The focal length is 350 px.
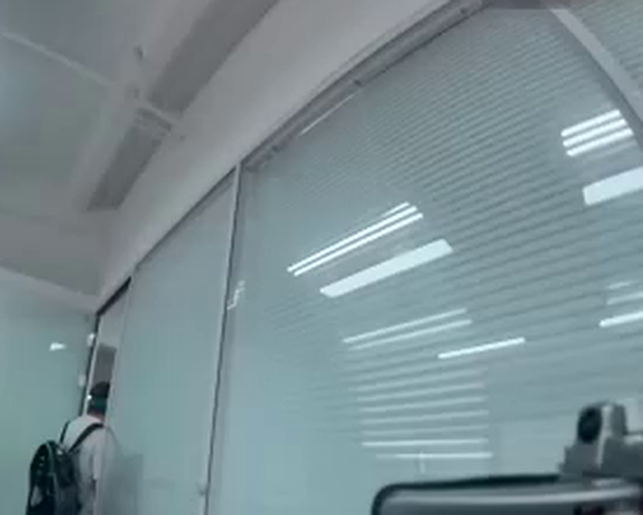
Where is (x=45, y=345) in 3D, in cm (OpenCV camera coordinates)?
(-193.3, 51.6, 196.3)

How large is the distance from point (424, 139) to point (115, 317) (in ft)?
7.487

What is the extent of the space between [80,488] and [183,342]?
104.3 cm

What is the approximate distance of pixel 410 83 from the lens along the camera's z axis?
967 millimetres

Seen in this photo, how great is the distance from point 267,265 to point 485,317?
0.617m

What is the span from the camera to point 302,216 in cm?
101.7

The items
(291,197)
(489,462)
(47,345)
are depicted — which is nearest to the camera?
(489,462)

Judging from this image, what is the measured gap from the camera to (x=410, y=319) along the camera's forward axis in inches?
26.23

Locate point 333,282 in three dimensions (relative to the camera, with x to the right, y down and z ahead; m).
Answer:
(0.028, 0.055, 0.833)

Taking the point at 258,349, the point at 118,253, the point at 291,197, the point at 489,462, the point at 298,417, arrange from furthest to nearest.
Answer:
the point at 118,253 → the point at 291,197 → the point at 258,349 → the point at 298,417 → the point at 489,462

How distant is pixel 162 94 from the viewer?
86.84 inches

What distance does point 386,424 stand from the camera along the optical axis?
590 mm

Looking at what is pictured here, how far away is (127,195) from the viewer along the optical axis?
291.4cm

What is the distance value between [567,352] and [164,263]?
5.291 ft

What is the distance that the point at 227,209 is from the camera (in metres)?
1.355

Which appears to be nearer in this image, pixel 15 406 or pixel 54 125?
pixel 15 406

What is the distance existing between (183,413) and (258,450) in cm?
40.6

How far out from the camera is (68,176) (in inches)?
103.56

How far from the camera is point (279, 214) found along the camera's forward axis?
1.102m

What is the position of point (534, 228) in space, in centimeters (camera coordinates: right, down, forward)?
(35.6, -6.3, 59.4)

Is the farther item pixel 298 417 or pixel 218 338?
pixel 218 338

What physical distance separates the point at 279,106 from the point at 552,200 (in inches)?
42.03

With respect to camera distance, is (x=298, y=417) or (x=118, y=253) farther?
(x=118, y=253)
